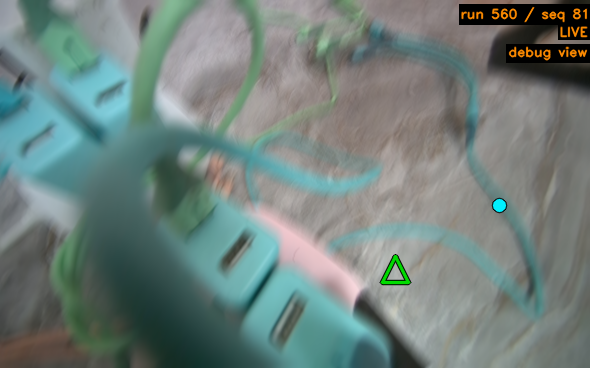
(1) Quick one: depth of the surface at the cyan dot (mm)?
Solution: 179
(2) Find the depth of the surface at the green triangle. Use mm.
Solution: 151
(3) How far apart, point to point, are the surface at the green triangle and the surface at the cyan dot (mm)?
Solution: 117
